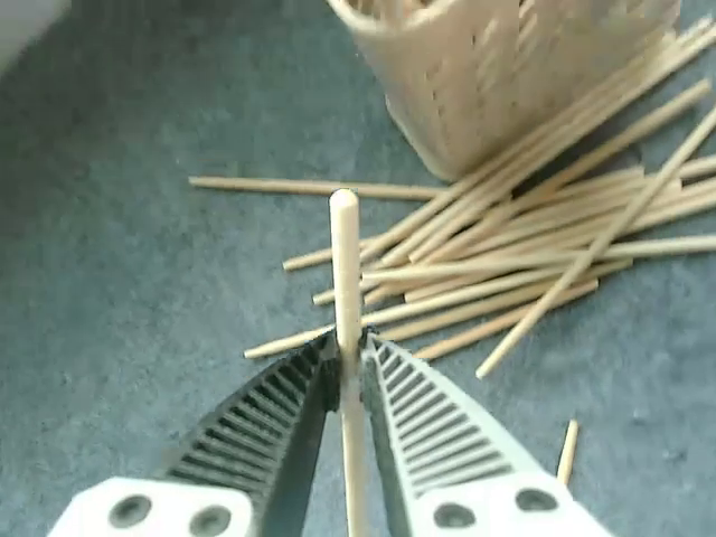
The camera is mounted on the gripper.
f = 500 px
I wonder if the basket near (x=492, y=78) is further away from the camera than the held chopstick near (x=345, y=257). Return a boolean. True
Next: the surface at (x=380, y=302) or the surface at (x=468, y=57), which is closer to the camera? surface at (x=468, y=57)
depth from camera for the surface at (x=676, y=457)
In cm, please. 23.6
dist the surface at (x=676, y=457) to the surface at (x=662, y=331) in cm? 5.8
